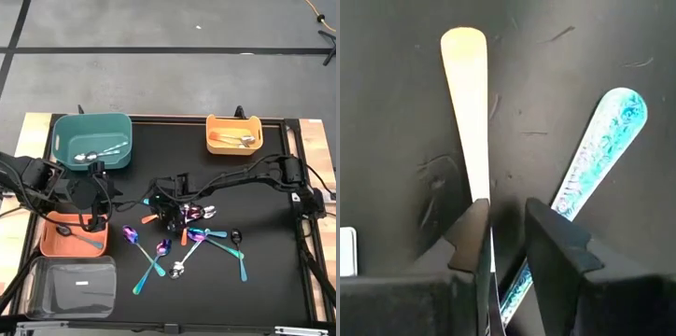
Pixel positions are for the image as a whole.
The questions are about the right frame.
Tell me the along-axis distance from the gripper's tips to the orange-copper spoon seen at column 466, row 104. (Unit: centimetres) About 2.3 centimetres.
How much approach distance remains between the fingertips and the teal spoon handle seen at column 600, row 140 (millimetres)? About 21 millimetres.
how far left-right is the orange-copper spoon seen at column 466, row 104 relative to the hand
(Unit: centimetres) 1.4 centimetres left.
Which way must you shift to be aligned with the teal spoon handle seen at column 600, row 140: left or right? Right.
